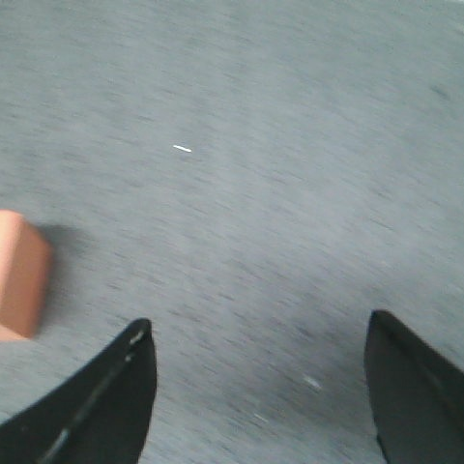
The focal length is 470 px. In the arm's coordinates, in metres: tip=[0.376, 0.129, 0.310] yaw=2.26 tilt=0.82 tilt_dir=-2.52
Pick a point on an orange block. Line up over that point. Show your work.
Orange block: at (1, 255)
Spot straight below the gripper: (249, 417)
Error right in the picture ≈ -0.133 m
Error up in the picture ≈ 0.076 m
Picture right, in the arm's axes = (cos(yaw), sin(yaw)) = (cos(2.26), sin(2.26)) = (-0.636, 0.772)
Picture up, in the arm's axes = (-sin(yaw), cos(yaw)) = (-0.772, -0.636)
Move = error right × picture right + error up × picture up = -0.133 × (-0.636, 0.772) + 0.076 × (-0.772, -0.636) = (0.026, -0.151) m
Goal = tip + move = (0.376, 0.129) + (0.026, -0.151) = (0.402, -0.022) m
Length of the move = √(0.026² + (-0.151)²) = 0.153 m
Lined up before the move (within 0.02 m)? 0.153 ≥ 0.02, so no
